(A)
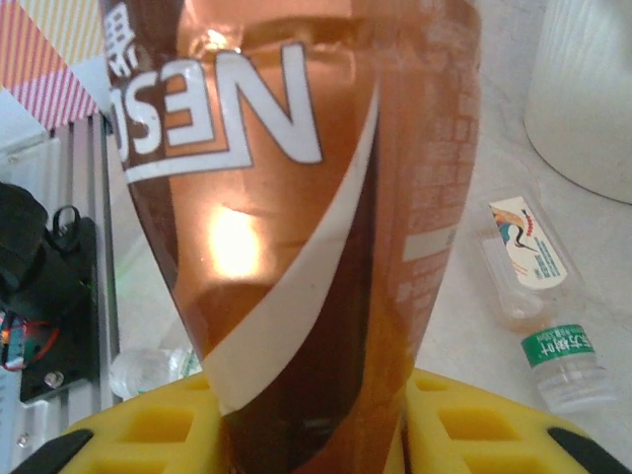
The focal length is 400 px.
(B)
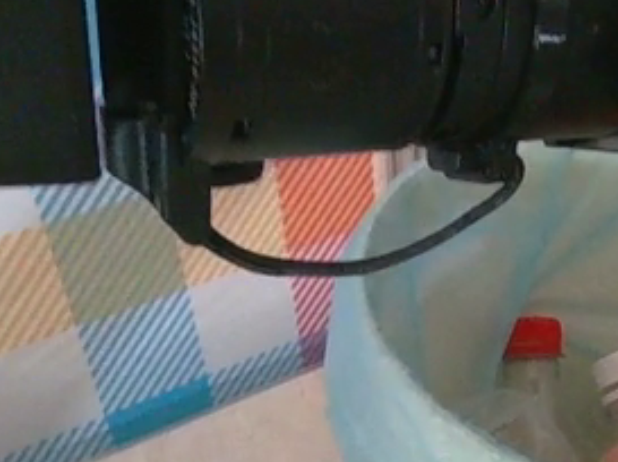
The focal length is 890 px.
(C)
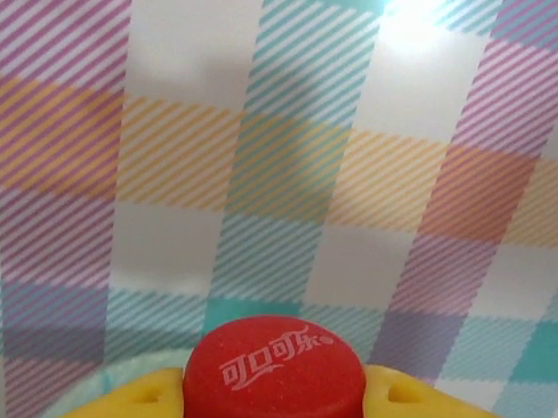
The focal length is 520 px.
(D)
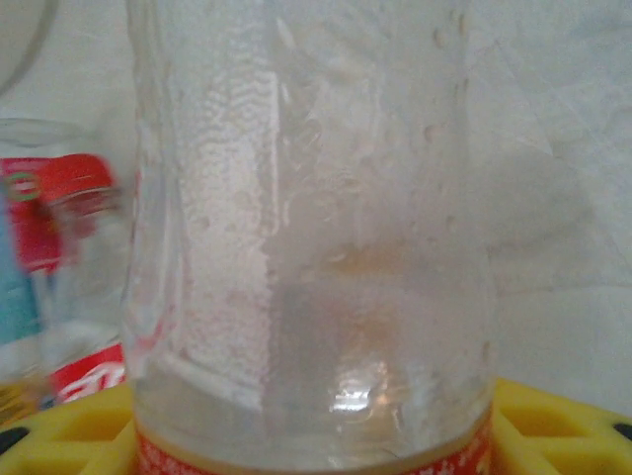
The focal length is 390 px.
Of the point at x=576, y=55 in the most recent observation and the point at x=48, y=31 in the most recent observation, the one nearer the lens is the point at x=576, y=55 in the most recent observation.
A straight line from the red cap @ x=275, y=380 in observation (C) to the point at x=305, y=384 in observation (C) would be 5 millimetres long.
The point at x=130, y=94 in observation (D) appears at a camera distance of 198 millimetres.
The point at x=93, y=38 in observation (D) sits 205 millimetres from the camera.
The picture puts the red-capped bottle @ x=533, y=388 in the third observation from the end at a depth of 373 millimetres.
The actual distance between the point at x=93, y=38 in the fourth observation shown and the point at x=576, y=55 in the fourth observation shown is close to 221 millimetres.
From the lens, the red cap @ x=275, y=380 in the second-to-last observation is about 81 millimetres away.
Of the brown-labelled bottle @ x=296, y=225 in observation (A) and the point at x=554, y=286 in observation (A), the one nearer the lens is the brown-labelled bottle @ x=296, y=225 in observation (A).
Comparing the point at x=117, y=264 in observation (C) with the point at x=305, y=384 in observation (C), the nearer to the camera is the point at x=305, y=384 in observation (C).
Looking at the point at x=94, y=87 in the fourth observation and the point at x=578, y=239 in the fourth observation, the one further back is the point at x=94, y=87 in the fourth observation.
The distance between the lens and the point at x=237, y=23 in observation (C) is 365 millimetres.
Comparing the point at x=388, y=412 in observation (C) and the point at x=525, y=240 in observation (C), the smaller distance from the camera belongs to the point at x=388, y=412 in observation (C).
